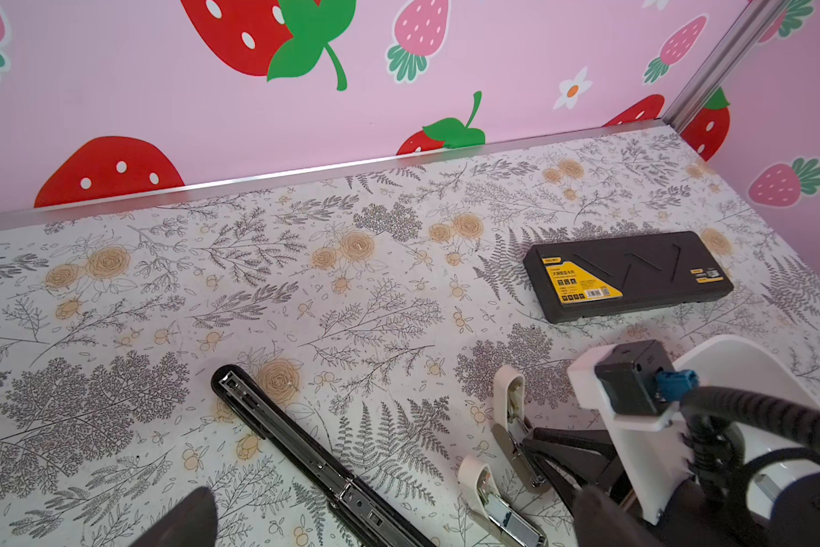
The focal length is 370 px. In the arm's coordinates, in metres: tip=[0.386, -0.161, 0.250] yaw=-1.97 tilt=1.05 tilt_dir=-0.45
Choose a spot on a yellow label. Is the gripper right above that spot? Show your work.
Yellow label: pixel (579, 288)
Going straight down, the gripper lands at: (365, 539)
Error right in the picture ≈ 0.231 m
Error up in the picture ≈ 0.223 m
Picture right, in the arm's axes = (cos(yaw), sin(yaw)) = (cos(-1.97), sin(-1.97)) = (-0.389, -0.921)
Picture up, in the arm's axes = (-sin(yaw), cos(yaw)) = (0.921, -0.389)
Move = error right · picture right + error up · picture up = 0.231 · (-0.389, -0.921) + 0.223 · (0.921, -0.389) = (0.116, -0.299) m
Target = tip + move = (0.386, -0.161) + (0.116, -0.299) = (0.502, -0.460) m
Length of the move = √(0.116² + (-0.299)²) = 0.321 m
Lined up (within 0.02 m)? 0.321 ≥ 0.02, so no
